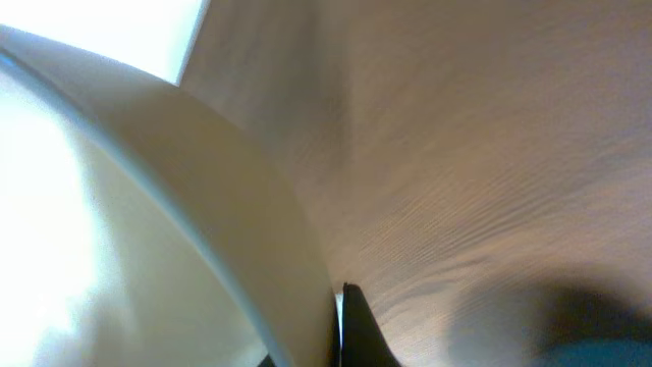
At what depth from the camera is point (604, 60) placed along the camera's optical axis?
0.201m

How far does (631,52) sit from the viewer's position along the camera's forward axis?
194mm

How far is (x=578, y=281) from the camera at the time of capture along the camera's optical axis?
231mm

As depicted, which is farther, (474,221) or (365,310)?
(474,221)

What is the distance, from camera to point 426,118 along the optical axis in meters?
0.276

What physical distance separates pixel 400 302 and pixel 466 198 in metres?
0.125

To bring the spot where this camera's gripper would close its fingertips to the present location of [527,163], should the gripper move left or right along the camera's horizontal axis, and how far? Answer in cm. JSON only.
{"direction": "right", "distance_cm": 14.8}

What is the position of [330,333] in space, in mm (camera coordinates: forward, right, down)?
(73, 2, 34)

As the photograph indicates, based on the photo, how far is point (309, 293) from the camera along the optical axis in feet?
0.247

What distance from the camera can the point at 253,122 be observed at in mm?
411

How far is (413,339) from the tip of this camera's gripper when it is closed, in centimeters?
27.3

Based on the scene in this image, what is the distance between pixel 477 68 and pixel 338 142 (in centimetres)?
14.1

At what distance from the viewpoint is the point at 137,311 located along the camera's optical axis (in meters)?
0.130

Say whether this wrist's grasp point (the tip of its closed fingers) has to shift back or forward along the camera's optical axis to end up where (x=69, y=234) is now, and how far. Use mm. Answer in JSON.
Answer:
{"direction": "forward", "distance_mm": 28}

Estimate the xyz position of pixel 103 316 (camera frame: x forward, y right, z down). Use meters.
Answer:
(0.132, -0.089, 0.054)

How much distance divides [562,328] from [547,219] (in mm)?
84

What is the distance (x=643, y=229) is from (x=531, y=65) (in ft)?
0.412

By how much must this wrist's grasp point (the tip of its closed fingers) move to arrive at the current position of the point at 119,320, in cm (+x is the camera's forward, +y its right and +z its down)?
(3.7, -8.2, 2.1)

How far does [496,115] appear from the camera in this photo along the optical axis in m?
0.243

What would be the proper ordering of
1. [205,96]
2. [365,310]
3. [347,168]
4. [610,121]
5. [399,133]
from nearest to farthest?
1. [365,310]
2. [610,121]
3. [399,133]
4. [347,168]
5. [205,96]

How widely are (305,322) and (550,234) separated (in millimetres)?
238

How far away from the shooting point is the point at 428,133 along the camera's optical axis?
0.907ft

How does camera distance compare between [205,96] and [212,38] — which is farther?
[205,96]

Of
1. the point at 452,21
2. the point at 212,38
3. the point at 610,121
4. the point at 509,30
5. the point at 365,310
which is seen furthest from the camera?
the point at 212,38

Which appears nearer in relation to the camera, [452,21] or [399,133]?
[452,21]

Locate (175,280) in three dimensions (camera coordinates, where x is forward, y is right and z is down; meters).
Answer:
(0.126, -0.056, 0.038)

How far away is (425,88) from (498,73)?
0.180 feet
